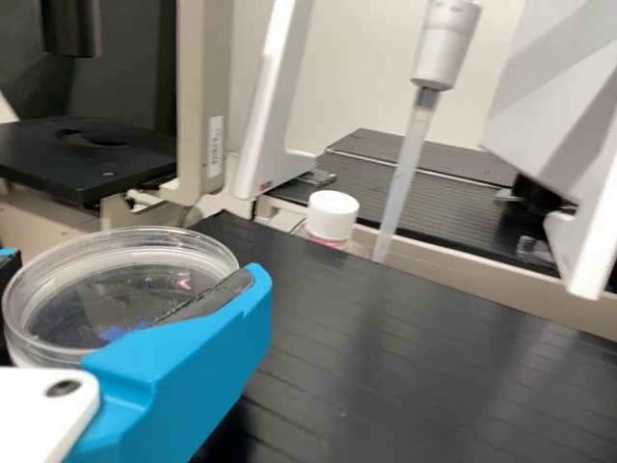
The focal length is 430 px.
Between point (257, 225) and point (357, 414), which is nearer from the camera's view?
point (357, 414)

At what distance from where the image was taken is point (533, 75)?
18.94 inches

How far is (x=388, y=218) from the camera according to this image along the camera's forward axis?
1.173 feet

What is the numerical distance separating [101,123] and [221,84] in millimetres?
209

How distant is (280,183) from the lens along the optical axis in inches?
16.83

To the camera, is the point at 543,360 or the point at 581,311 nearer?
the point at 543,360

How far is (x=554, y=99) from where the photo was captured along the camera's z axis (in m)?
0.427

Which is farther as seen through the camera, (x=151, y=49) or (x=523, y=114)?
(x=151, y=49)

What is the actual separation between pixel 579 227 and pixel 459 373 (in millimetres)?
174

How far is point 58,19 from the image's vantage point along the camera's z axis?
34.3cm

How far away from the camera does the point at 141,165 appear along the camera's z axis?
37.2 cm

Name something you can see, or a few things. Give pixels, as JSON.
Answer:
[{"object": "clear petri dish", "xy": [124, 285]}]

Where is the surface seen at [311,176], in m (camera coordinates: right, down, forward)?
(0.004, -0.061, 0.482)

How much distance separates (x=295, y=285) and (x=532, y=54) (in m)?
0.414

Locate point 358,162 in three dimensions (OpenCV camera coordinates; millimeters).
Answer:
(69, -94, 598)

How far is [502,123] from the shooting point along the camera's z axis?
541mm

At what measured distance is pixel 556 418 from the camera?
20.0cm

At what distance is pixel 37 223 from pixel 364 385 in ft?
1.100
